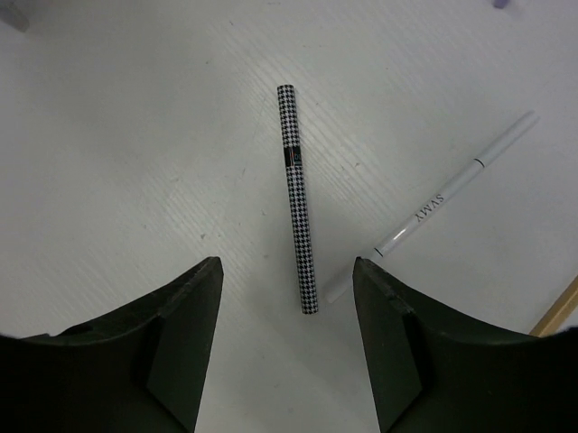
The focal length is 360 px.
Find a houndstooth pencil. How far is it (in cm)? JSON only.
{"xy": [285, 92], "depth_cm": 19.6}
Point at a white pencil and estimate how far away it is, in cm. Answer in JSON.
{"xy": [341, 283], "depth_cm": 20.4}
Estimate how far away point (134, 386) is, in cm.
6.7
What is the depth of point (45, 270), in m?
0.22
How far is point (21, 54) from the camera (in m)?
0.21
